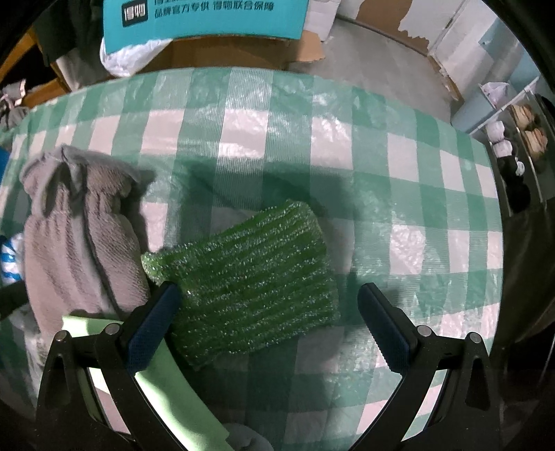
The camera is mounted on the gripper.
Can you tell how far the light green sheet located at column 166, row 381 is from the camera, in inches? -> The camera is 2.9 in from the light green sheet located at column 166, row 381.
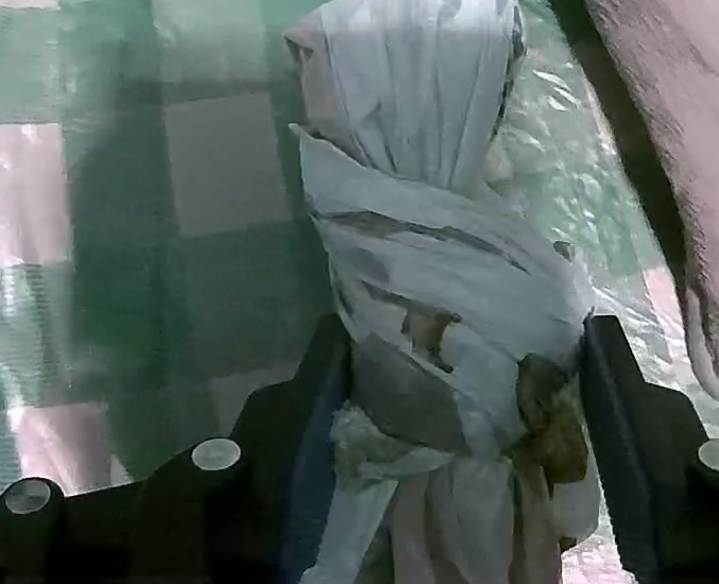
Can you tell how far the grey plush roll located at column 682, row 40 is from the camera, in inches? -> The camera is 5.2 in from the grey plush roll located at column 682, row 40.
